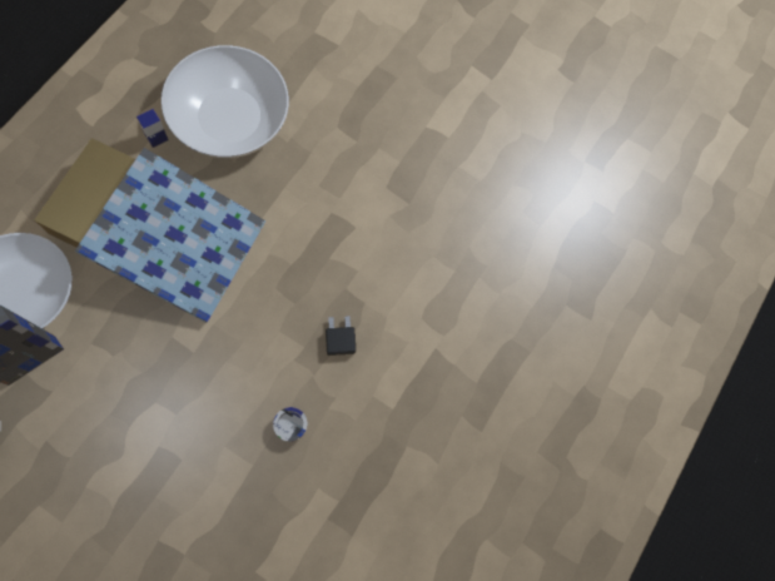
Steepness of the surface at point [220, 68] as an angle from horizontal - 40°
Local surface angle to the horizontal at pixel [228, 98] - 0°
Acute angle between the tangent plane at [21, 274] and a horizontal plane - 0°
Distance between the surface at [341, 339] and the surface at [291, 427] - 129 millimetres
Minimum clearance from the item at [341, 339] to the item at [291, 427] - 80 millimetres
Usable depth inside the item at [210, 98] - 42 millimetres
